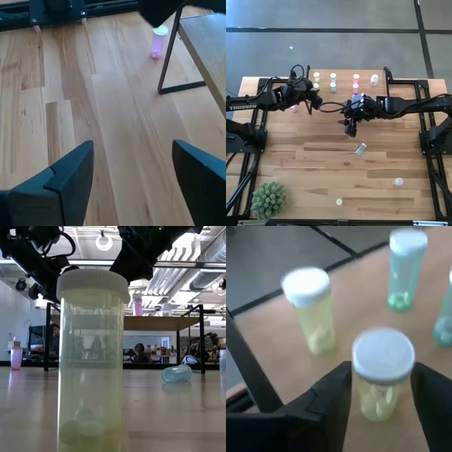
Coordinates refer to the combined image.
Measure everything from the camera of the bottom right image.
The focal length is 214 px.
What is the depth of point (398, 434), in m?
0.129
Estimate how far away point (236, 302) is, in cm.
165.0
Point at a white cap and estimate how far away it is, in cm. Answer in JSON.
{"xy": [383, 373], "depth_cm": 8.6}
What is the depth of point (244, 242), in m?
2.233
